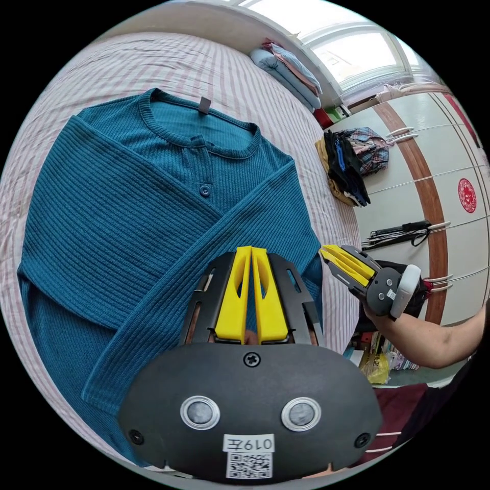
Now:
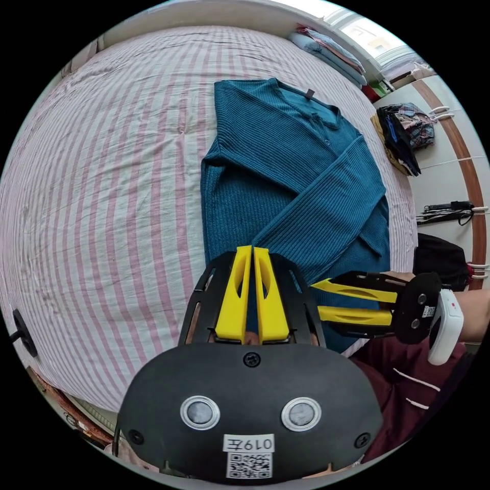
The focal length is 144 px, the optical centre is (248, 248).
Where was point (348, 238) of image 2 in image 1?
hidden
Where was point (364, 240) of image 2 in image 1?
hidden
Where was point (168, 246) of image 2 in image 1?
out of view
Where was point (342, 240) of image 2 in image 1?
hidden
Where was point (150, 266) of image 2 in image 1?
out of view
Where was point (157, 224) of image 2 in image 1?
out of view
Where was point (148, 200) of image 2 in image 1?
out of view
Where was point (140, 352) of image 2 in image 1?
out of view
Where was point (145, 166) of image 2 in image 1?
out of view
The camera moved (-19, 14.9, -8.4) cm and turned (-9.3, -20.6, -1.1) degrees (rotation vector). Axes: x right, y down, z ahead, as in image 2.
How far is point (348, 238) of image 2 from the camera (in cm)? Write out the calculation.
In image 1: hidden, so can't triangulate
Depth by eye ≈ 26.6 cm
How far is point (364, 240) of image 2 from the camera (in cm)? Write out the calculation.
In image 1: hidden, so can't triangulate
Depth by eye ≈ 29.8 cm
